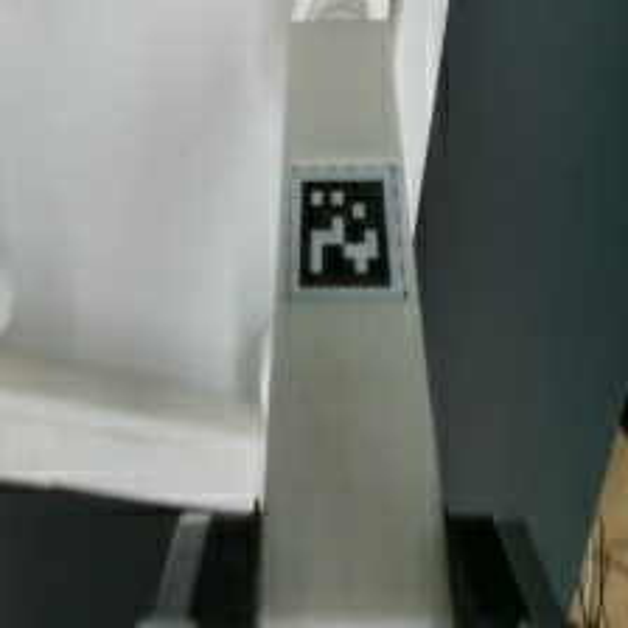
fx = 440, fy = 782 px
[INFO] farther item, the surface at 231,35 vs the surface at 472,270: The surface at 472,270
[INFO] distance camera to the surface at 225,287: 24.5 cm
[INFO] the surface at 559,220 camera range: 26.1 cm
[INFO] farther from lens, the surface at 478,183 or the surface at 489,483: The surface at 489,483
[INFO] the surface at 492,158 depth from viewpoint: 24.9 cm
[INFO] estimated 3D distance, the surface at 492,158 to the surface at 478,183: 1.1 cm
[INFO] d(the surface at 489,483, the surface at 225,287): 18.8 cm
